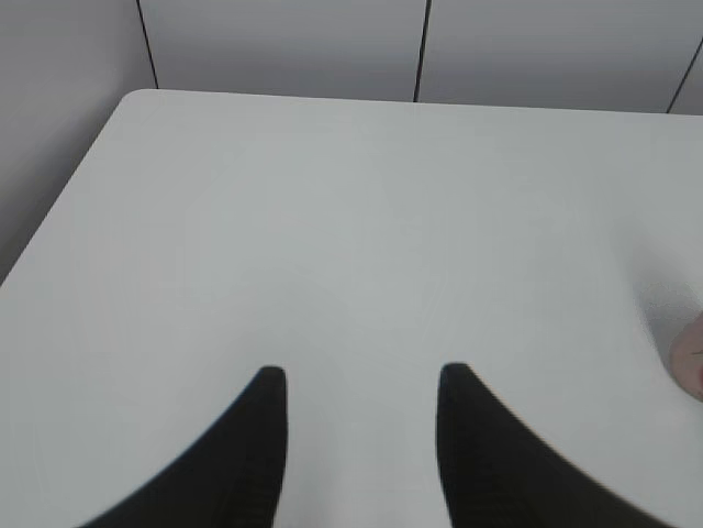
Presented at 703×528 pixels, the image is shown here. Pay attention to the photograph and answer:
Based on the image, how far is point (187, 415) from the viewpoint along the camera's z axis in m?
0.395

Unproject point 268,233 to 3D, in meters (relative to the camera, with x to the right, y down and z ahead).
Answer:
(-0.082, -0.012, 0.535)

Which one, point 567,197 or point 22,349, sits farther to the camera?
point 567,197

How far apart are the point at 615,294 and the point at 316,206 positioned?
301mm

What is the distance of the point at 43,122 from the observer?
1.920ft

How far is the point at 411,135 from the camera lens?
67.7 cm

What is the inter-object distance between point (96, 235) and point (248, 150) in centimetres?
19.8

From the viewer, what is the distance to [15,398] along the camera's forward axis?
0.399 m

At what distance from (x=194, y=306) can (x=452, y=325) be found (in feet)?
0.729

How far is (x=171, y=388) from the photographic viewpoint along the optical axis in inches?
16.11

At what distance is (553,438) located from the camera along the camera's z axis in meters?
0.397

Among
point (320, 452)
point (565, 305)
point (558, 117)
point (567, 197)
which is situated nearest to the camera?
point (320, 452)

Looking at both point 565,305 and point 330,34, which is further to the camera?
point 330,34

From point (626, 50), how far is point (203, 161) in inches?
23.91

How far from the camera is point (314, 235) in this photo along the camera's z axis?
21.11 inches

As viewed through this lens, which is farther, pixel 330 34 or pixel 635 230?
pixel 330 34

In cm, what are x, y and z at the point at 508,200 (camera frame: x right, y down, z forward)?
(17.2, -4.9, 59.4)

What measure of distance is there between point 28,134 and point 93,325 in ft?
0.806

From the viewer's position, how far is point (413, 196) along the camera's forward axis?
590mm

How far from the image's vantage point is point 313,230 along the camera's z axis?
0.543 meters

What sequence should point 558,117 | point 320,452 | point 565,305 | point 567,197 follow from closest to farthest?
point 320,452 < point 565,305 < point 567,197 < point 558,117

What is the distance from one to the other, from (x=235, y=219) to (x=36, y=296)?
7.32 inches

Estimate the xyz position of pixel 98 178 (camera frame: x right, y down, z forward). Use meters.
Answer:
(-0.272, -0.072, 0.584)
